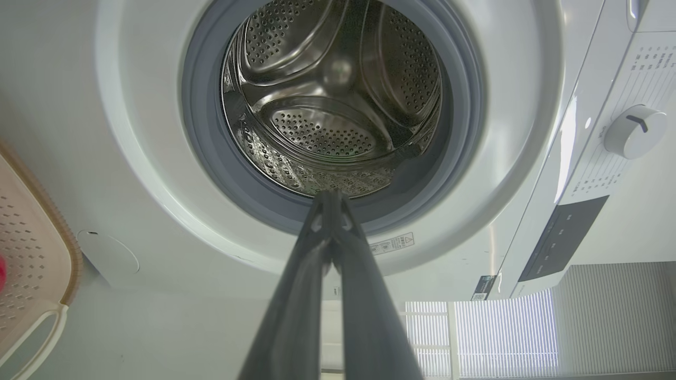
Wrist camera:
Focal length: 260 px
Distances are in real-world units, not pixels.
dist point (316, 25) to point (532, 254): 24.0 inches
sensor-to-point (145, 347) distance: 23.8 inches
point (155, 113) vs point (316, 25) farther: point (316, 25)
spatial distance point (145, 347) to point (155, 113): 23.9 inches
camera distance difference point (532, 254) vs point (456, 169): 2.3 inches
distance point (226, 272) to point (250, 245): 2.6 inches
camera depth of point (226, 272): 17.0 inches
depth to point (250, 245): 16.5 inches
